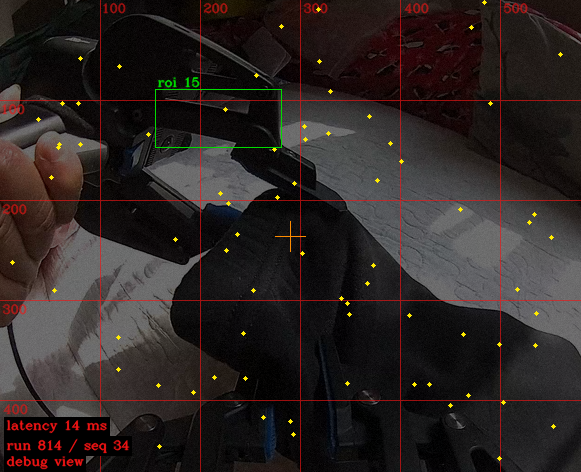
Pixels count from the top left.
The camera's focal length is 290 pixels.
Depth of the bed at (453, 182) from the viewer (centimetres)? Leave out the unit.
29.6

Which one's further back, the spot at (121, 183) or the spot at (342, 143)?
spot at (342, 143)

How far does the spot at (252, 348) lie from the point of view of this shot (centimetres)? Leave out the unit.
9.4

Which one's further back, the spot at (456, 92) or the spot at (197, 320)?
spot at (456, 92)

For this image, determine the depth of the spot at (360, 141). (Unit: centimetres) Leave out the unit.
37.1

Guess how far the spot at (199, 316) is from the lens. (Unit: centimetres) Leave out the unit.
9.4

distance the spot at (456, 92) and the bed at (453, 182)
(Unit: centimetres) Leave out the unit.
26.8

